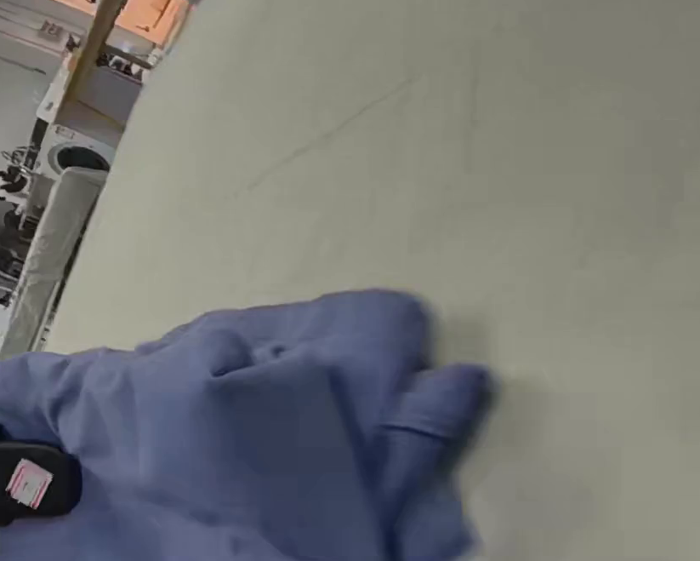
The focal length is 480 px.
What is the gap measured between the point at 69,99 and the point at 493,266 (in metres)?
2.670

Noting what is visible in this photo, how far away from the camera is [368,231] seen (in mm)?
197

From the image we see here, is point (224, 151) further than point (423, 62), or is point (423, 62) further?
point (224, 151)

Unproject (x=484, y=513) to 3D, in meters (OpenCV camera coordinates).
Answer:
(0.035, 0.053, 0.106)

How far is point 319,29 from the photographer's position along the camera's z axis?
0.340 metres

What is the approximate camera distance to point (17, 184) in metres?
5.077

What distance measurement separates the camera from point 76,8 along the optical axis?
620.1cm

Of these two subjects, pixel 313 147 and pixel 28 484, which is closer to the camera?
pixel 28 484

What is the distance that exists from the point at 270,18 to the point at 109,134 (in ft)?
8.008

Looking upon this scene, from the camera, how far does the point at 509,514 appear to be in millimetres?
102

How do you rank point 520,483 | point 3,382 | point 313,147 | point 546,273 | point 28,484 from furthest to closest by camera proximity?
point 313,147 > point 3,382 > point 28,484 > point 546,273 > point 520,483

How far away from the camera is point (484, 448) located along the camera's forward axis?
0.116 metres

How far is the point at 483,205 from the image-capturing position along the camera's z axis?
0.155m

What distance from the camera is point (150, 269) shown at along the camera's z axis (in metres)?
0.443

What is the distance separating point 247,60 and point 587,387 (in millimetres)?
463

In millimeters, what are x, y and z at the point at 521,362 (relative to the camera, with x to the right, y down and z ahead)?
(45, 19, 121)

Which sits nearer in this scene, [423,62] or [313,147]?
[423,62]

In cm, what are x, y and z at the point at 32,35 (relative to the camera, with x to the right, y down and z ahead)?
(-453.0, -427.2, 604.2)

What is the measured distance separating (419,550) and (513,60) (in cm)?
16.6

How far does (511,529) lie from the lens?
9.9cm

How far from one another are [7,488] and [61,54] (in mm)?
8364

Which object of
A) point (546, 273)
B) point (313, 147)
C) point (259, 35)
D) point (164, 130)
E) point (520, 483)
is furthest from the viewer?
point (164, 130)

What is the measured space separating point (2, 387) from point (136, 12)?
8.277 m
